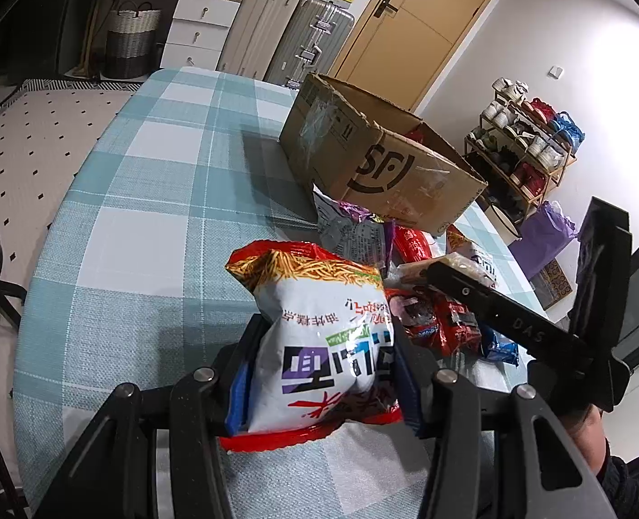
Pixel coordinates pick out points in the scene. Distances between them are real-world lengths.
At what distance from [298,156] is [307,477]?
0.341 meters

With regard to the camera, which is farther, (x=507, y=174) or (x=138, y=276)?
(x=507, y=174)

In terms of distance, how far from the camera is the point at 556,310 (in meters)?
1.505

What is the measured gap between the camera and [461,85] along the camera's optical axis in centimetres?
222.8

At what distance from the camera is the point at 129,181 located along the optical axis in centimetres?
22.8

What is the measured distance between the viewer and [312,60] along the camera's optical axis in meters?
1.693

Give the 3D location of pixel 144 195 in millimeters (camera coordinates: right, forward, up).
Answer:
(-170, 227, 60)

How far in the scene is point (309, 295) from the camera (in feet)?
0.327

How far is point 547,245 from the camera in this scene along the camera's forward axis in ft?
4.521

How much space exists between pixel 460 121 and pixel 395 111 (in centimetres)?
255.7

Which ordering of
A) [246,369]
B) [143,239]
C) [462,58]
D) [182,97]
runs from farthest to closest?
[462,58], [182,97], [143,239], [246,369]

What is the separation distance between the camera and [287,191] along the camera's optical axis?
1.081 feet

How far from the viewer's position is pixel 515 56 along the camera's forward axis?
63.13 inches

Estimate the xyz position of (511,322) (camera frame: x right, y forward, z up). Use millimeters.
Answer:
(190, 224, -64)

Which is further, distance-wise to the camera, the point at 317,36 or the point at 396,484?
the point at 317,36

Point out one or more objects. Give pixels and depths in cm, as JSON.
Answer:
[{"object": "shoe rack", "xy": [523, 156], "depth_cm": 152.1}, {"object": "checked table", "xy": [152, 201], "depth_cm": 22.8}]

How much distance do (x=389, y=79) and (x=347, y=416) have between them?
3.115 m

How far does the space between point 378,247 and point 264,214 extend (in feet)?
0.413
